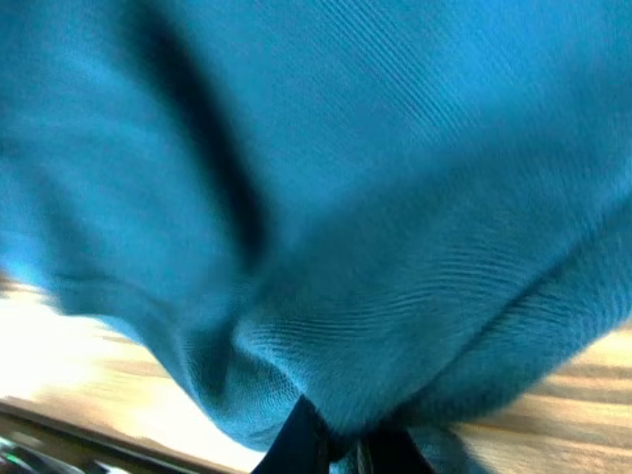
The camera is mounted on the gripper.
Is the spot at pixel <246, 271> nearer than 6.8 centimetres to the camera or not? No
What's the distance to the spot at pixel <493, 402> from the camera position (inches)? 4.1 inches
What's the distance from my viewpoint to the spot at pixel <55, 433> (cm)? 34.9 centimetres
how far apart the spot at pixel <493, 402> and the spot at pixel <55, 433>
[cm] 36.6 centimetres
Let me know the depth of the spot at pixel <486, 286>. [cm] 8.4 centimetres
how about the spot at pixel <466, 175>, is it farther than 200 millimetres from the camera No
